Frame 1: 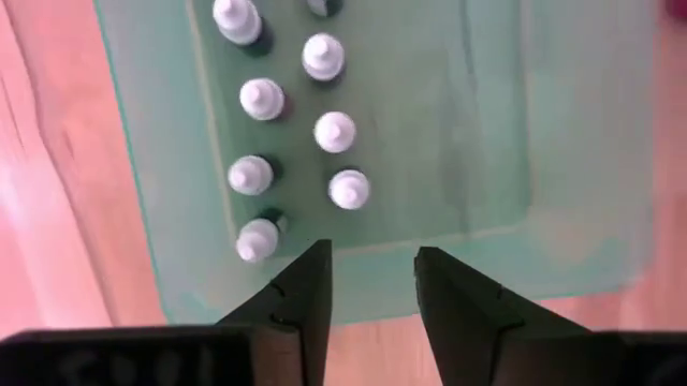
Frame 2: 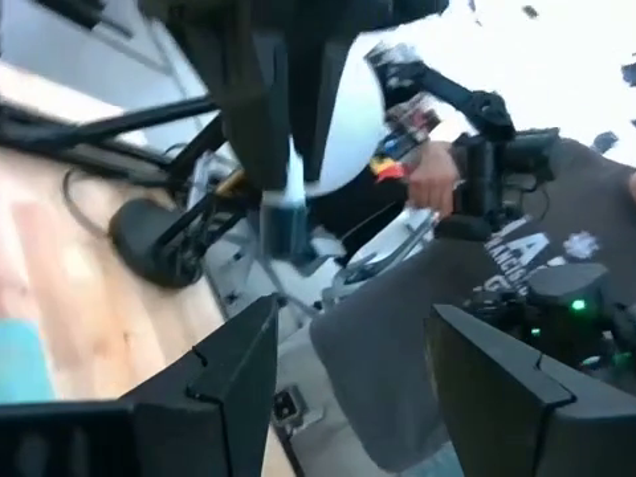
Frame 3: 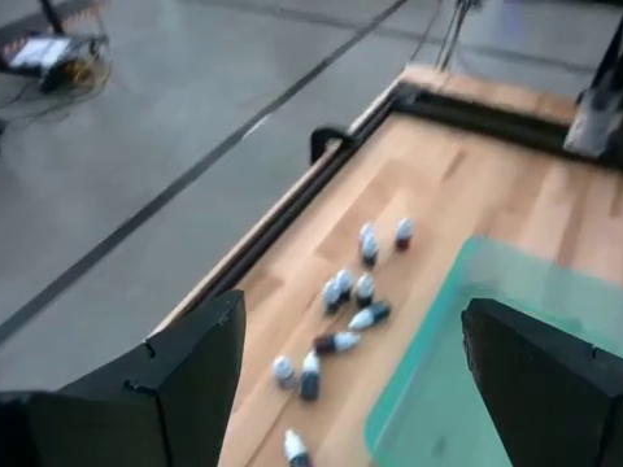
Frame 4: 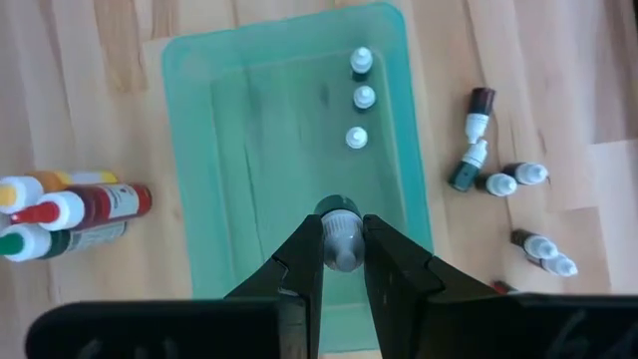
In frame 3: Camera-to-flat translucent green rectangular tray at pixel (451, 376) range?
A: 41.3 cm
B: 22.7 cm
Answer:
A: 41.3 cm
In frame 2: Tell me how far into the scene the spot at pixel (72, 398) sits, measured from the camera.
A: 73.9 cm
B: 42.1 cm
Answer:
B: 42.1 cm
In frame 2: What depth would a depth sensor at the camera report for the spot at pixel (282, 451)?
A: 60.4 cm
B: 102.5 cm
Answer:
A: 60.4 cm
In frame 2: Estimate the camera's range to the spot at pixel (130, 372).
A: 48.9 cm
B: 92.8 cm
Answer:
A: 48.9 cm
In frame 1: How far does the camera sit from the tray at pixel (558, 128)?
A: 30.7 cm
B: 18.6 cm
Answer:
B: 18.6 cm
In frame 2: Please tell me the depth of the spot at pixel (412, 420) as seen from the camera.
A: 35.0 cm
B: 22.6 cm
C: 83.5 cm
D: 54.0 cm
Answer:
C: 83.5 cm
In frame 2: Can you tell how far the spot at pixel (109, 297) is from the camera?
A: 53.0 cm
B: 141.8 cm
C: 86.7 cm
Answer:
A: 53.0 cm
